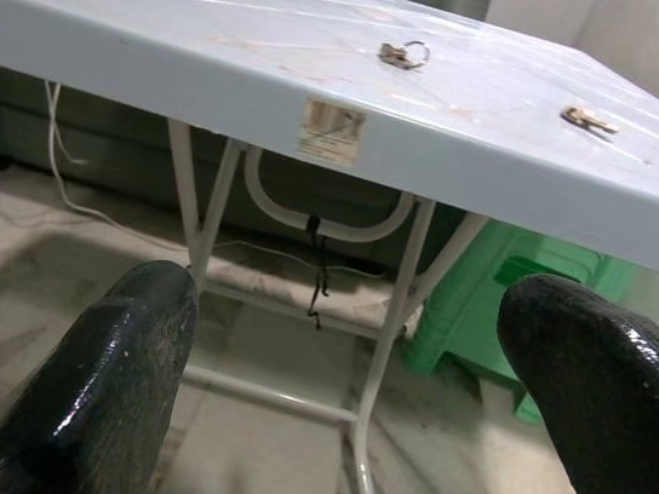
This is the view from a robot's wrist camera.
(1) What's the z-distance of the ringed key at x=405, y=55 from the camera? Reply in plain English.
Solution: That's 382 mm.
(2) What's the z-distance of the spot at pixel x=173, y=478 from the camera? Reply in plain English.
Solution: That's 800 mm.
(3) What's the z-distance of the spot at pixel x=548, y=113 from the camera? Reply in plain English.
Solution: That's 369 mm.
(4) What's the z-distance of the spot at pixel x=324, y=230 from the camera? Reply in plain English.
Solution: That's 789 mm.
